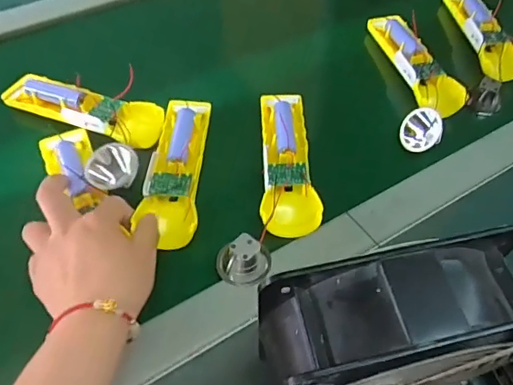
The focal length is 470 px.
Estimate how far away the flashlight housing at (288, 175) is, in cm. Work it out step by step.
Endpoints: (291, 94), (291, 238)
Physical size ≈ 13.6 cm
Size in the image = 238 - 94 = 144 px
Distance = focal length * physical size / size in the image = 470 * 13.6 / 144 = 44.4 cm
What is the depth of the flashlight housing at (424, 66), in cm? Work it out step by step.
Endpoints: (370, 18), (455, 113)
Physical size ≈ 13.9 cm
Size in the image = sqrt((455 - 370)^2 + (113 - 18)^2) = 127 px
Distance = focal length * physical size / size in the image = 470 * 13.9 / 127 = 51.4 cm
